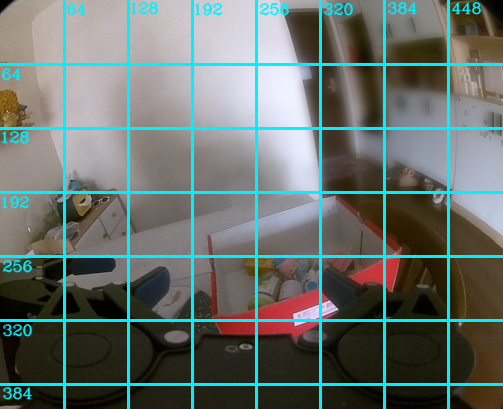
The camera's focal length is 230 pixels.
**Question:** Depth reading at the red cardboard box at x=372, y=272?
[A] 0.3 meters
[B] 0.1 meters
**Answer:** A

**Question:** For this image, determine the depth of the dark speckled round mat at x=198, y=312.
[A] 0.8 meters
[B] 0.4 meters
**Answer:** B

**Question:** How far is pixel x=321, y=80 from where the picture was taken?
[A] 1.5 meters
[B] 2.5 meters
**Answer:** B

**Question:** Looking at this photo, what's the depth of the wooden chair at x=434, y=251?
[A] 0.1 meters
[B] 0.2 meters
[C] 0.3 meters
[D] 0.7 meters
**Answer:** C

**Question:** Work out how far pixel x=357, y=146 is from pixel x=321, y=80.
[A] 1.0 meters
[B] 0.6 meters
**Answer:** A

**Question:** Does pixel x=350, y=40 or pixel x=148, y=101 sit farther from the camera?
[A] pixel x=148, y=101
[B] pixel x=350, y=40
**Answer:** B

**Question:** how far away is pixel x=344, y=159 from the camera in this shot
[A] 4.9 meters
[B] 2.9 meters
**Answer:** B

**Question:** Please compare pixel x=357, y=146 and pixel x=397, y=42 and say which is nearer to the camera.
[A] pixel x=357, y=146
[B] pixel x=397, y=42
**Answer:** B

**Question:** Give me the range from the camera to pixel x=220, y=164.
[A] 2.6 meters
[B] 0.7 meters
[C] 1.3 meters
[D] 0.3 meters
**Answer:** C

